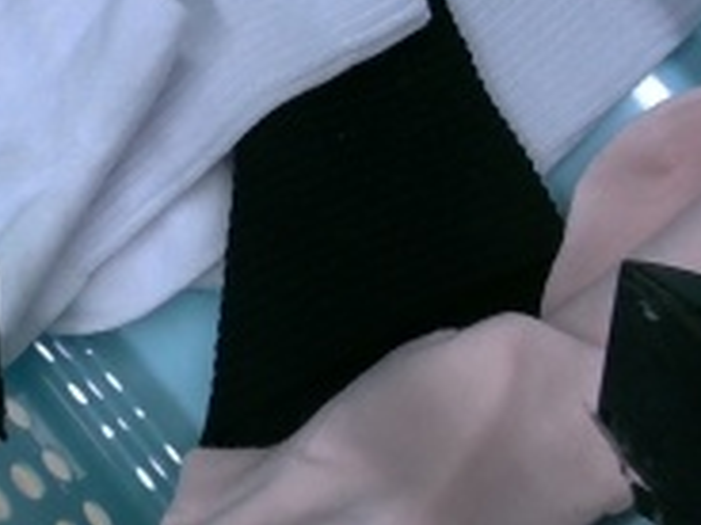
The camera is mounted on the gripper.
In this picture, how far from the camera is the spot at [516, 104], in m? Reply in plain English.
The range from the camera to the spot at [516, 104] is 0.197 m.
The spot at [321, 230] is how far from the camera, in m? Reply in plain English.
The spot at [321, 230] has a depth from the camera of 0.178 m.
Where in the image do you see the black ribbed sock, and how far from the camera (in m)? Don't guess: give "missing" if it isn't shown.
[375, 203], 0.179 m
